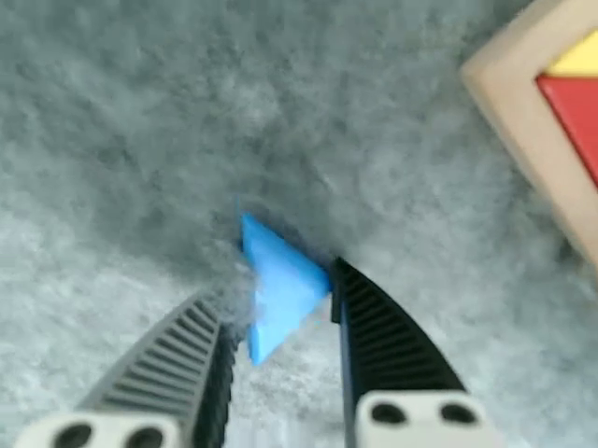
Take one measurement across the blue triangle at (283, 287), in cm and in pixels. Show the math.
Real size ≈ 1.9 cm
Opposite edges: (254, 289), (328, 284)
Apparent size = √((328 - 254)² + (289 - 284)²) = 74 px
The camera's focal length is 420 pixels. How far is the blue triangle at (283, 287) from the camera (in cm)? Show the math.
Distance from the camera = focal length × real size / apparent size = 420 × 1.9 / 74 = 10.8 cm
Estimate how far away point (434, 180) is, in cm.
10.6
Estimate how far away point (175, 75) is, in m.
0.087
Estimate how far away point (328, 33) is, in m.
0.087
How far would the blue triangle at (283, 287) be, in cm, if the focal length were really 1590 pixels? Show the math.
Distance from the camera = focal length × real size / apparent size = 1590 × 1.9 / 74 = 40.8 cm
